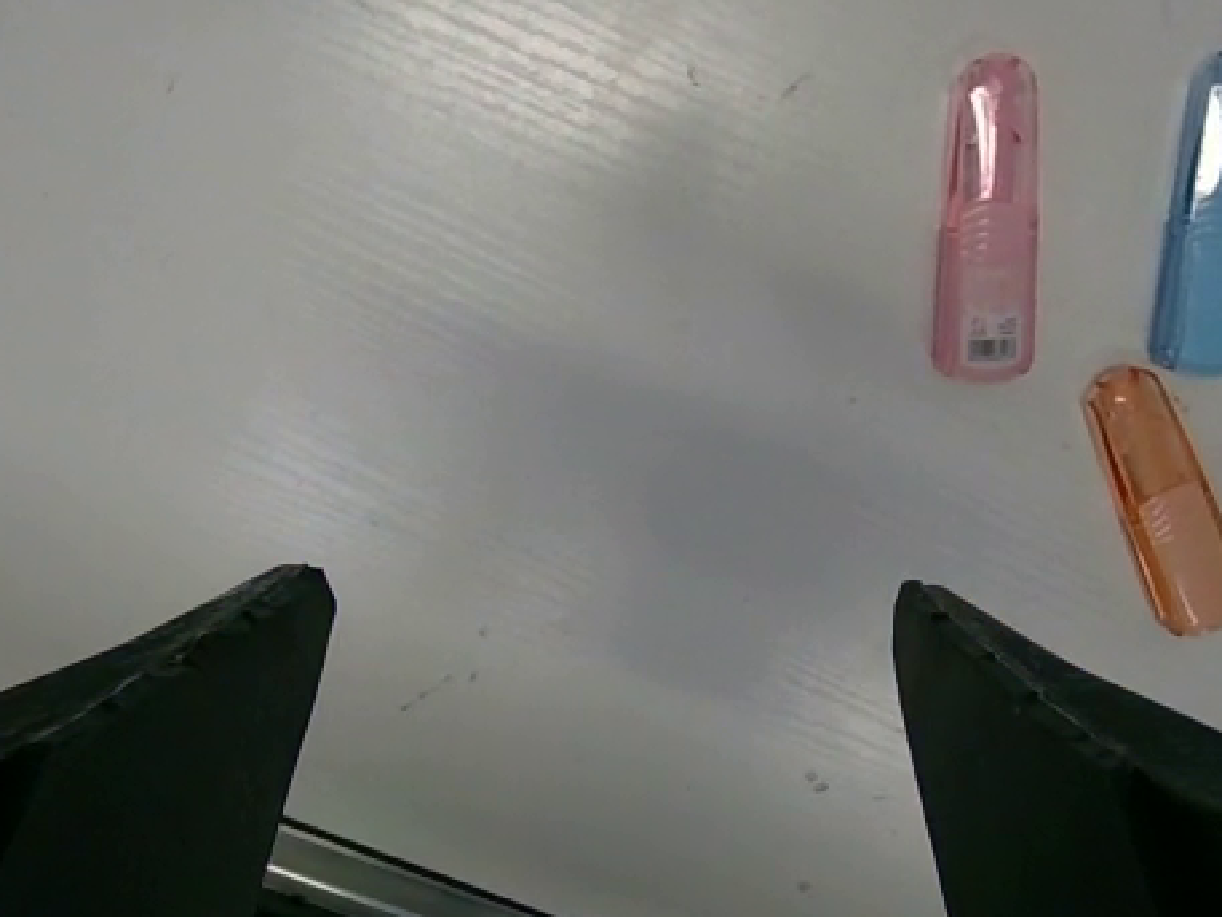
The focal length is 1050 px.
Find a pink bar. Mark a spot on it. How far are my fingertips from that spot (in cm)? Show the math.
Where the fingertips would meet: at (604, 598), depth ~ 14.9 cm
Pink bar: at (988, 231), depth ~ 27.9 cm
Forward = object depth - fingertip depth = 27.9 - 14.9 = 13.0 cm
Right of the fingertips ~ 9.7 cm
Down from the fingertips ~ -8.3 cm
Distance = sqrt(forward**2 + right**2 + down**2) = sqrt(13.0**2 + 9.7**2 + (-8.3)**2) = 18.2 cm
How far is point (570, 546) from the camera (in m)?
0.317
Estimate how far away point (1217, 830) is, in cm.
6.5
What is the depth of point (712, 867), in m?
0.349
